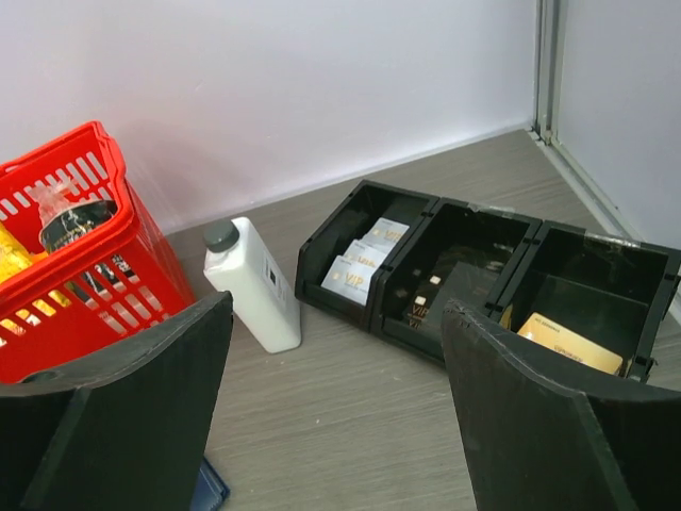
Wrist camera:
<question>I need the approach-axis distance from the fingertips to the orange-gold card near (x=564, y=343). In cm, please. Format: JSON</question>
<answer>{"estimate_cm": 10.3}</answer>
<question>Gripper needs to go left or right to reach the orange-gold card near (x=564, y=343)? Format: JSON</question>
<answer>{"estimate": "right"}</answer>
